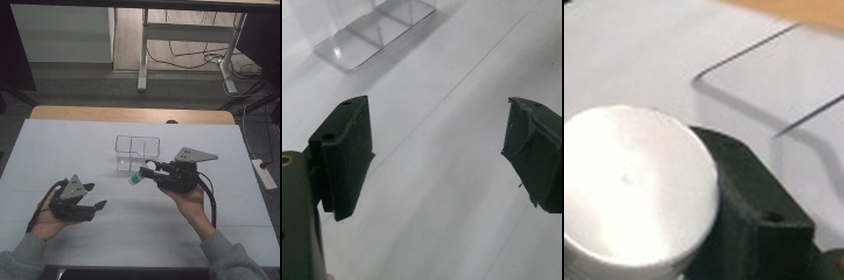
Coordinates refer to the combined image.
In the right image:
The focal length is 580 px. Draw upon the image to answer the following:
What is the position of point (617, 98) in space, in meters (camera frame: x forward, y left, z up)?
(0.408, 0.061, 0.029)

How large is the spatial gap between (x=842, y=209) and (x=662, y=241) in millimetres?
113

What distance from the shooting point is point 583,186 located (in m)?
0.086

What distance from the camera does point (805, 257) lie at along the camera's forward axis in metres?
0.080

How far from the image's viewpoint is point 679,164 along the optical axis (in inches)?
3.61

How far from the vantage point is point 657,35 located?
487 mm

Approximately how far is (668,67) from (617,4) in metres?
0.141

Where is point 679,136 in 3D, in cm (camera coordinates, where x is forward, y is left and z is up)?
(9.4, 0.4, 0.1)

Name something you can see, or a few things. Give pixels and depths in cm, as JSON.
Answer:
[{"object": "small bottle", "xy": [617, 226], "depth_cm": 8.4}]

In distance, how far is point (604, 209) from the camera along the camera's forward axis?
0.085 meters

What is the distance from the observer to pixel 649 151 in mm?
92

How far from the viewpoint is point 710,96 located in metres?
0.213

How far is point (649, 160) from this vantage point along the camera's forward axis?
91 mm
